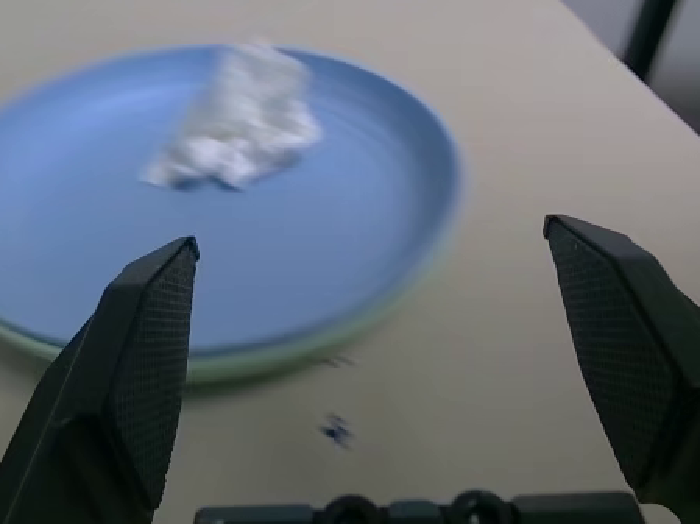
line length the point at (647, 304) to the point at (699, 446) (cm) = 2.0
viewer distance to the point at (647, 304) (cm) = 9.2
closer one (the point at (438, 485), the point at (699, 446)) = point at (699, 446)
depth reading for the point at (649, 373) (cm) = 8.9
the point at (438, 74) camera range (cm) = 36.3
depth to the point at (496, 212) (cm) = 26.1
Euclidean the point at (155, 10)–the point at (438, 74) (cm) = 20.7
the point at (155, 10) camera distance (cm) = 41.2
